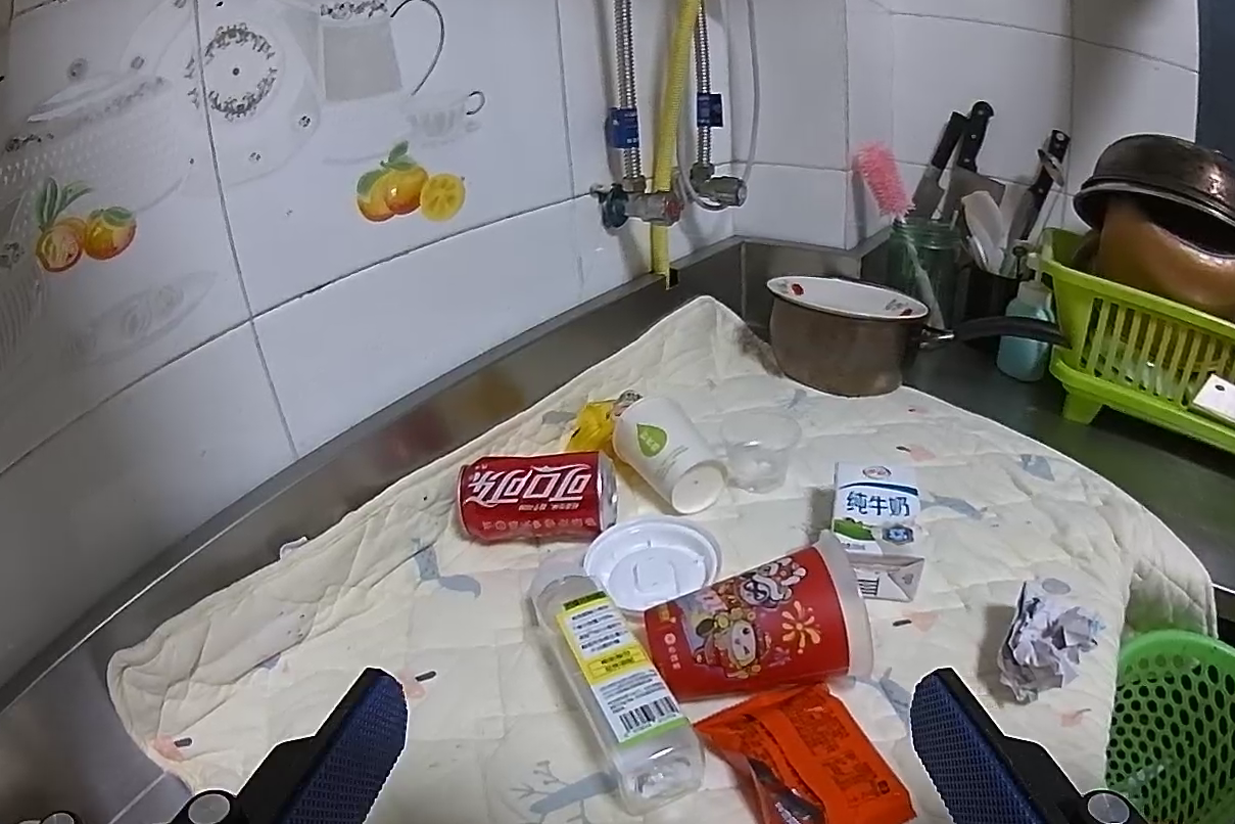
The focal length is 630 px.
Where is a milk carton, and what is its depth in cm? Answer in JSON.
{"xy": [876, 498], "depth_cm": 43.5}
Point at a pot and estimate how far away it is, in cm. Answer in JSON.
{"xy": [843, 336], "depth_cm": 61.1}
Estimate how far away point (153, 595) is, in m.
0.287
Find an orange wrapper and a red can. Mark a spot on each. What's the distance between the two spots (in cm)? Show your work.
Orange wrapper: pixel (819, 784), depth ≈ 27.6 cm
Red can: pixel (541, 498), depth ≈ 43.7 cm
Offset across the image ≈ 21.2 cm
Depth offset = 43.7 - 27.6 = 16.1 cm
Total distance = √(offset across the image² + depth offset²) = √(21.2² + 16.1²) = 26.6 cm
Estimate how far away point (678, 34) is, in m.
0.496
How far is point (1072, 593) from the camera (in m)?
0.391
